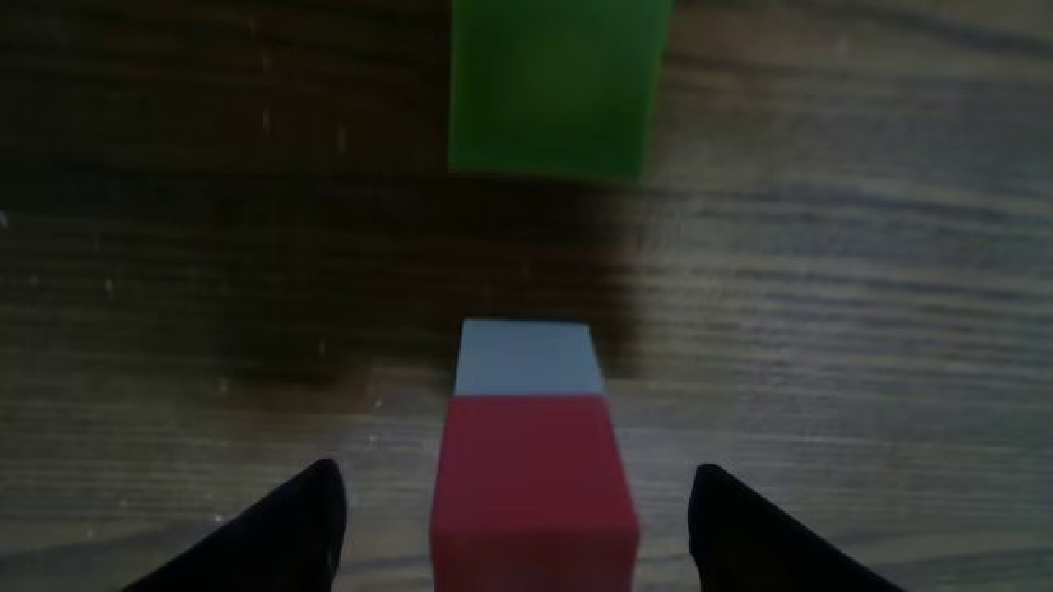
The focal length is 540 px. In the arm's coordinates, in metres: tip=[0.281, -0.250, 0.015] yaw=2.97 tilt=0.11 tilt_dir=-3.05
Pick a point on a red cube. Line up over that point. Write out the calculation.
Red cube: pixel (535, 510)
Where the gripper would land: (511, 408)
Offset right in the picture: about 0.002 m
Offset up in the picture: about 0.023 m, after correcting for the viewing angle (in raw pixels, the point is below the landing spot)
Picture right, in the arm's axes = (cos(yaw), sin(yaw)) = (cos(2.97), sin(2.97)) = (-0.985, 0.171)
Picture up, in the arm's axes = (-sin(yaw), cos(yaw)) = (-0.171, -0.985)
Move = offset right * picture right + offset up * picture up = 0.002 * (-0.985, 0.171) + 0.023 * (-0.171, -0.985) = (-0.006, -0.022) m
New position = tip + move = (0.281, -0.250) + (-0.006, -0.022) = (0.275, -0.272) m
Length of the move = sqrt((-0.006)^2 + (-0.022)^2) = 0.023 m
Lined up to begin with (within 0.02 m)? 0.023 >= 0.02, so no
